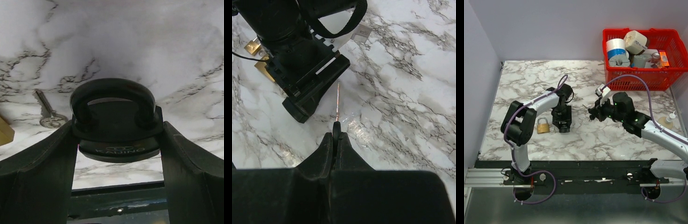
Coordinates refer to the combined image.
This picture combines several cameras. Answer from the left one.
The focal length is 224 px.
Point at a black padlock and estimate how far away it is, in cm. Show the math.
Location: (117, 128)
Opposite edges: (72, 124), (161, 116)
Size in the image = sqrt((161 - 72)**2 + (124 - 116)**2) = 89 px
Physical size ~ 5.3 cm
Distance from the camera = focal length * physical size / size in the image = 224 * 5.3 / 89 = 13.3 cm
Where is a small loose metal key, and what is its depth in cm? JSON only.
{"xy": [48, 114], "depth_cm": 15.7}
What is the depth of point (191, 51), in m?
0.13
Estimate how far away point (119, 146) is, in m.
0.13
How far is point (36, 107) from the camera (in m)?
0.15
